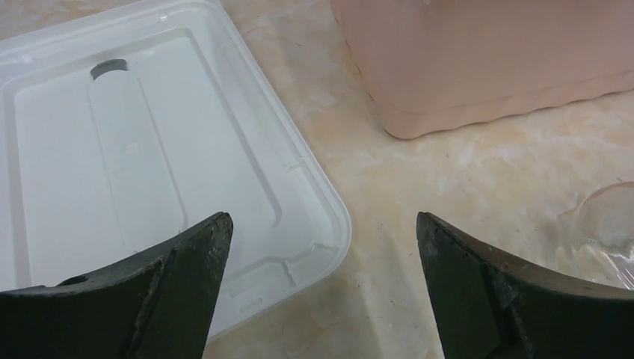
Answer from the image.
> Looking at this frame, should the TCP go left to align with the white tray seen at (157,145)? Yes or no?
Yes
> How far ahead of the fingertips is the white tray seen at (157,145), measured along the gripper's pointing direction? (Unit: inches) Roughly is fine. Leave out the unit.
3
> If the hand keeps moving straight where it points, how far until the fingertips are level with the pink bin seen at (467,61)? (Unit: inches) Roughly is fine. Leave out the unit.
3
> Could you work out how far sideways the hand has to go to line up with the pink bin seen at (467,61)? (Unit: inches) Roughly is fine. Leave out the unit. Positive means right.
3
